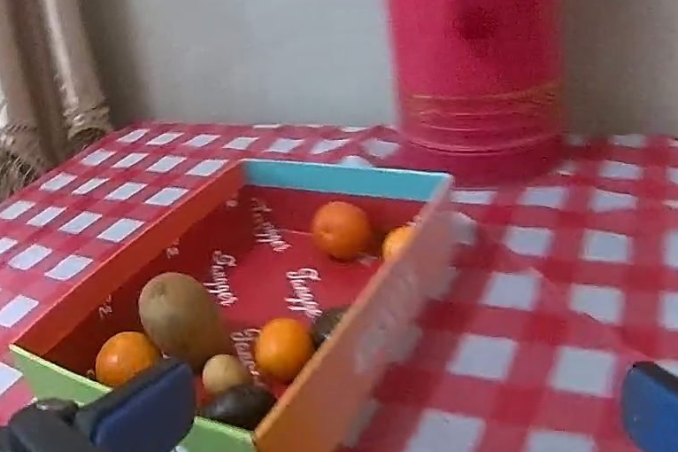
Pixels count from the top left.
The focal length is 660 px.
Prompt: To tow the kiwi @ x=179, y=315 closer to the centre of the photo, which side of it should the rope be tied to, left or right?
Response: right

Prompt: If a depth map placed the larger orange @ x=341, y=227 at the distance where the dark fruit @ x=242, y=407 really is, would the mapped distance for the larger orange @ x=341, y=227 be too high or too low?
Response: too low

Prompt: Suppose the kiwi and a cup placed at the exact middle of the image trade positions. Which way does the kiwi travel, right or left?
Response: right

